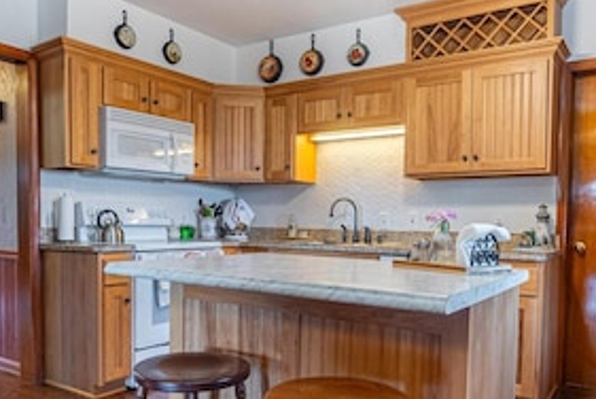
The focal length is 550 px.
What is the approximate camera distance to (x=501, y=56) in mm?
3453

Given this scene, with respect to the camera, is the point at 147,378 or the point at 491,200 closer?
the point at 147,378

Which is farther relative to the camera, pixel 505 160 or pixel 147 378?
pixel 505 160

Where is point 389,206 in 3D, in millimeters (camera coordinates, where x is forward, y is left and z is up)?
(4243, -716, -80)

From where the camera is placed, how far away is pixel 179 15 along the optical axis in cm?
433

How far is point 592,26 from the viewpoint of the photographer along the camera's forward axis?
354 centimetres

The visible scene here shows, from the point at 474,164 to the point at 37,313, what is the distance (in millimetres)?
3010

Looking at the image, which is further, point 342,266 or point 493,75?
point 493,75

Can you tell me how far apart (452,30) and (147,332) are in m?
2.85

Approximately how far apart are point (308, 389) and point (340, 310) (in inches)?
11.0

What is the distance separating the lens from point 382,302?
1.21m

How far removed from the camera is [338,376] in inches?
63.7

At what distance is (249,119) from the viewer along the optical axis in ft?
15.1

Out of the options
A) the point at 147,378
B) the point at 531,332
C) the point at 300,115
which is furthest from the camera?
the point at 300,115

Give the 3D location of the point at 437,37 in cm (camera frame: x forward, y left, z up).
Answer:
(382, -96, 108)

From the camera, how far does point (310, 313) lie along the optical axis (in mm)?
1729

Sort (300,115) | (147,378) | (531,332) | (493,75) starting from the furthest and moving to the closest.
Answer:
(300,115) > (493,75) > (531,332) > (147,378)

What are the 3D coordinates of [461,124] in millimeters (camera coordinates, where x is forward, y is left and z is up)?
(3588, -1069, 470)

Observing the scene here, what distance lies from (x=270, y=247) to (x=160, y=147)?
110 centimetres

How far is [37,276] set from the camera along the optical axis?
360cm

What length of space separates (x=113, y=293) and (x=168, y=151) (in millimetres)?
1213

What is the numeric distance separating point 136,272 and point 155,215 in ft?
9.06

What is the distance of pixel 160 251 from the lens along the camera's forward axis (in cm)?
363
